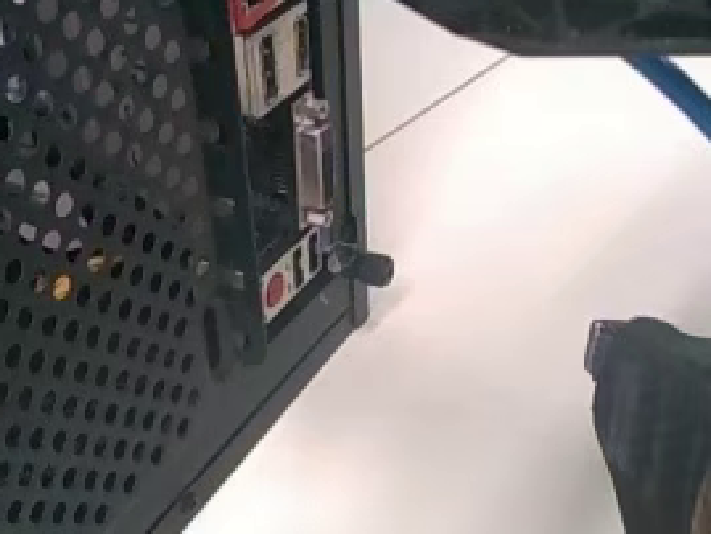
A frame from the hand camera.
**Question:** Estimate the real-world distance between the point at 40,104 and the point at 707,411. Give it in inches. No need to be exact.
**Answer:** Estimated: 5in.

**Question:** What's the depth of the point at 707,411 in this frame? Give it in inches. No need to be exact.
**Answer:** Somewhere near 3in.

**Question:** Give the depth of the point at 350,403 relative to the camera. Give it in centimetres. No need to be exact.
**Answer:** Around 30cm.

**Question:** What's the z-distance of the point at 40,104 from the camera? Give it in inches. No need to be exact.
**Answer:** Approximately 7in.

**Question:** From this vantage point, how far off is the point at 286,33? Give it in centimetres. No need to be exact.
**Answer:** Its depth is about 25cm.

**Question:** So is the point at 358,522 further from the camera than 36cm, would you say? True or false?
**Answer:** False

